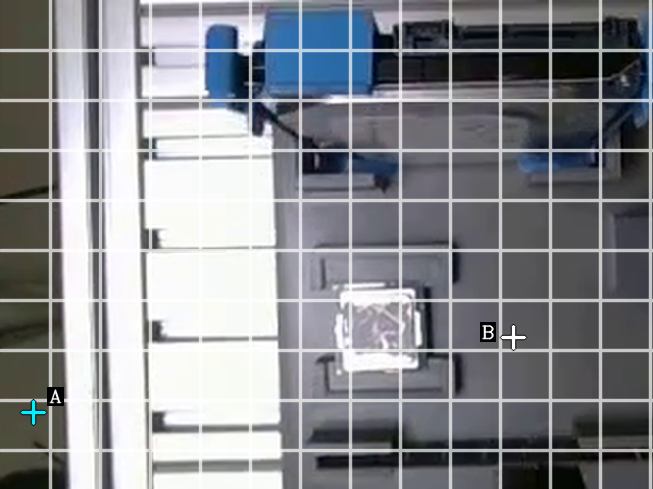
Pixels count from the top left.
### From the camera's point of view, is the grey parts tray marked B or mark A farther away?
mark A

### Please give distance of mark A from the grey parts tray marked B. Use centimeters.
104.6

